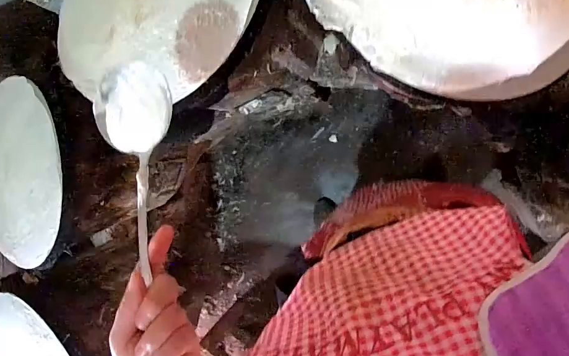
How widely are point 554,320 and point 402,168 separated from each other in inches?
44.77

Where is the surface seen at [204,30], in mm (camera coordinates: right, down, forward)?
(-113, -195, 476)

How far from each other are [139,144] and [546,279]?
383mm

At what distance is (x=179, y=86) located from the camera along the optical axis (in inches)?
19.66

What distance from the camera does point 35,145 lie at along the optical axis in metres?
0.582

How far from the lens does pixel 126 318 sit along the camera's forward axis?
0.283 metres

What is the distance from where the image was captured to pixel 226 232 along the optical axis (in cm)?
141.4

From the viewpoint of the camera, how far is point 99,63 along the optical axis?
0.522 metres

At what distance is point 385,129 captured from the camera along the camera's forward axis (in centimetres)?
125.2

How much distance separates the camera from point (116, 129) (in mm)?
388

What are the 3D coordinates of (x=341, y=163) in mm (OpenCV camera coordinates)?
(197, -52, 1308)

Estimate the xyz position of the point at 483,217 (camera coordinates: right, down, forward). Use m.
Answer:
(0.155, 0.031, 0.268)

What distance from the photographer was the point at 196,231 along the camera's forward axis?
133.3cm

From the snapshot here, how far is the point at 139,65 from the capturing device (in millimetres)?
372

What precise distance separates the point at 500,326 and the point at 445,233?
0.367 feet
